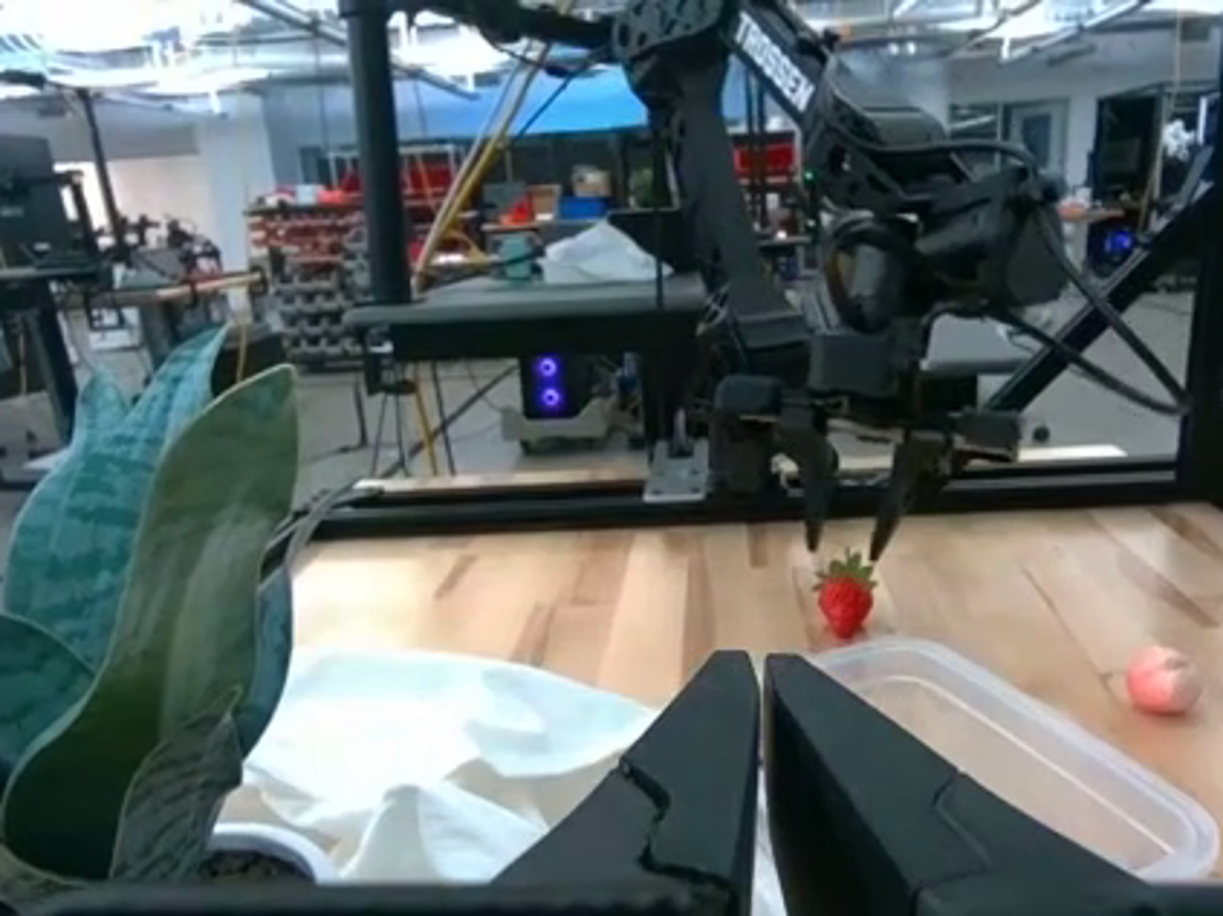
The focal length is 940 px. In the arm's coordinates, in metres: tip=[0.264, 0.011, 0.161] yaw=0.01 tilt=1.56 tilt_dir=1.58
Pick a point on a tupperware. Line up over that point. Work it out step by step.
Tupperware: pixel (1010, 758)
Spot straight below the gripper: below the picture
Gap right in the picture ≈ 0.119 m
Gap up in the picture ≈ 0.232 m
Picture right, in the arm's axes = (cos(yaw), sin(yaw)) = (cos(0.01), sin(0.01)) = (1.000, 0.010)
Picture up, in the arm's axes = (-sin(yaw), cos(yaw)) = (-0.010, 1.000)
Move = gap right × picture right + gap up × picture up = 0.119 × (1.000, 0.010) + 0.232 × (-0.010, 1.000) = (0.117, 0.233) m
Goal = tip + move = (0.264, 0.011) + (0.117, 0.233) = (0.381, 0.244) m
Distance to move = √(0.117² + 0.233²) = 0.261 m
Lined up to begin with (within 0.02 m)? 0.261 ≥ 0.02, so no
